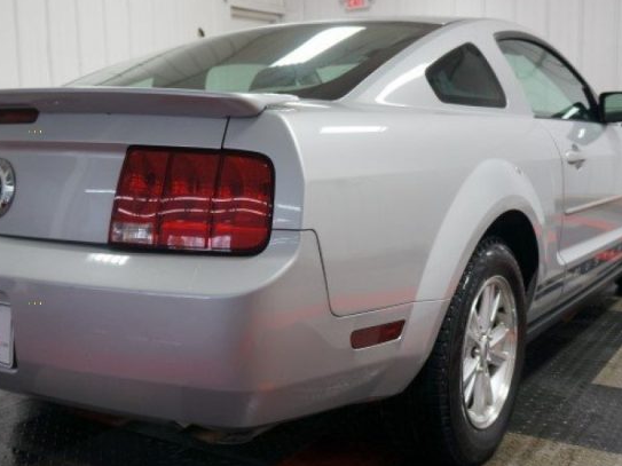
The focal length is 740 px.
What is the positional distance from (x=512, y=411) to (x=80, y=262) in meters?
1.48

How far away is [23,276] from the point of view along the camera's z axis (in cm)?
144

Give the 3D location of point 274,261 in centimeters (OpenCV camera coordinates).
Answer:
(-7, 5, 134)

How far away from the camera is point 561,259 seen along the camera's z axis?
2494 mm

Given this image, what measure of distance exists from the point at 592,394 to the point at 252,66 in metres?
1.58

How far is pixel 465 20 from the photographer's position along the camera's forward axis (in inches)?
91.7

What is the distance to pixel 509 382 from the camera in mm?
2143

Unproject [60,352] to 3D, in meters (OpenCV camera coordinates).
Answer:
(-0.49, 0.23, 1.42)

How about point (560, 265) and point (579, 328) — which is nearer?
point (560, 265)

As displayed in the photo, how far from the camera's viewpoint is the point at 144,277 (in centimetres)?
134

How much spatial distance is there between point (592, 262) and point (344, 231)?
169 centimetres

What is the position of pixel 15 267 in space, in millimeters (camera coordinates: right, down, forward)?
(-600, 70, 1468)

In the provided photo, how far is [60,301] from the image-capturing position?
1.40 meters

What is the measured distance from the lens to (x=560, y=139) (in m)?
2.50

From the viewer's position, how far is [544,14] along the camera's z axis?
312 inches

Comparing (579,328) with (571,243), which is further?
(579,328)

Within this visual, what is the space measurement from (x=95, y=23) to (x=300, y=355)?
5.98m

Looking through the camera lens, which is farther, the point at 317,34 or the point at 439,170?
the point at 317,34

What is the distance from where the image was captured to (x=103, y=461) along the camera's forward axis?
2.04 meters

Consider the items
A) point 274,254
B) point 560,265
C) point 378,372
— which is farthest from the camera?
point 560,265

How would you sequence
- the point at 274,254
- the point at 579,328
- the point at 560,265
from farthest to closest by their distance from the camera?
1. the point at 579,328
2. the point at 560,265
3. the point at 274,254

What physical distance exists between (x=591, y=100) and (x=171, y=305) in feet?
7.77

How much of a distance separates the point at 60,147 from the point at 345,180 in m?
0.59
